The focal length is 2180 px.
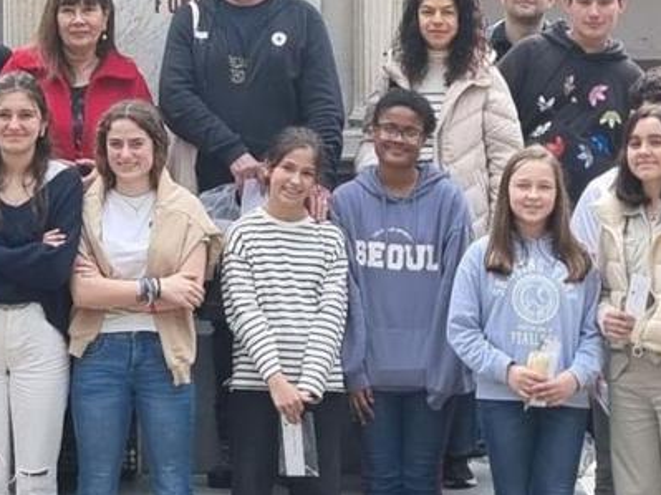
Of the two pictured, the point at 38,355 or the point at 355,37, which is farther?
the point at 355,37

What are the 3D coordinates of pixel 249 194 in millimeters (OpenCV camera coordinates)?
(-259, -169, 6948)

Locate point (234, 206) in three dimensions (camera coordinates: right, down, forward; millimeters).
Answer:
(-313, -135, 7084)

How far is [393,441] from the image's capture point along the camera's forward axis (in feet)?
22.0

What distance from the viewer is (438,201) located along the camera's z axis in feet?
22.1

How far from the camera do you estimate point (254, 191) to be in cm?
694

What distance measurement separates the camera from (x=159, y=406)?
6581 mm

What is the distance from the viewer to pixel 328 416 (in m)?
6.67

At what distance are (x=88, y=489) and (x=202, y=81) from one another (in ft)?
4.59

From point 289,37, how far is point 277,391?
1247mm

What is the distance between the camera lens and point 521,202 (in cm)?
650

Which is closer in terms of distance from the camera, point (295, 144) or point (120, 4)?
point (295, 144)

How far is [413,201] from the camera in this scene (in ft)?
22.1

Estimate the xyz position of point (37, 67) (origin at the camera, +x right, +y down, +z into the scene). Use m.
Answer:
(-0.94, -0.58, 6.94)

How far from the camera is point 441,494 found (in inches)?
272

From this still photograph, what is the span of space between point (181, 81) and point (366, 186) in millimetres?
728

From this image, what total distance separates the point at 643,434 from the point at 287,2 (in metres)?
1.83

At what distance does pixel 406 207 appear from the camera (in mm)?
6742

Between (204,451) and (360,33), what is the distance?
1.59 metres

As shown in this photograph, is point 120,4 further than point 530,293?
Yes

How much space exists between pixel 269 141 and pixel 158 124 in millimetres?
620
